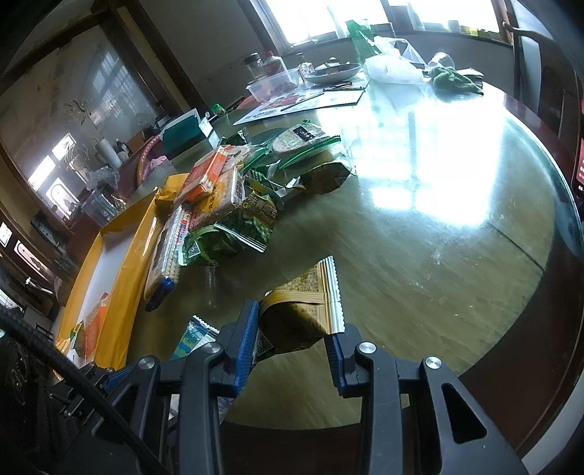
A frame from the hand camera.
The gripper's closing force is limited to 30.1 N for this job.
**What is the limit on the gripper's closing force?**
30.1 N

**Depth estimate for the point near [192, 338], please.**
14.5 centimetres

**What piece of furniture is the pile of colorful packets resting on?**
Table

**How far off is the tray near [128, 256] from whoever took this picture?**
22.1 centimetres

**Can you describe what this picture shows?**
A black two-fingered gripper is at a shiny table with a pile of colorful packets, a yellow-sided box on the left and assorted items near the windows at the back.

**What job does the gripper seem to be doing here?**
It seems to be picking up and sorting packets.

